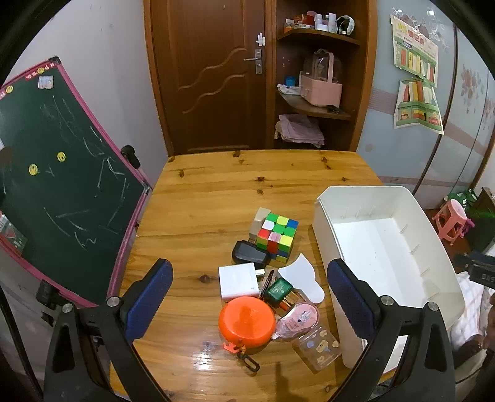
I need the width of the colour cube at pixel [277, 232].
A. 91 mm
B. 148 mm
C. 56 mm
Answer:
C.
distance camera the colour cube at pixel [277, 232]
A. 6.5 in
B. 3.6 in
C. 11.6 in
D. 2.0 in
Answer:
C.
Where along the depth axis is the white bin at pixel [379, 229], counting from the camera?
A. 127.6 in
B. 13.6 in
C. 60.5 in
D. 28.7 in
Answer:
B.
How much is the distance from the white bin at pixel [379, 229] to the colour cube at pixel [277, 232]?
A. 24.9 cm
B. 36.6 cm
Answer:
A.
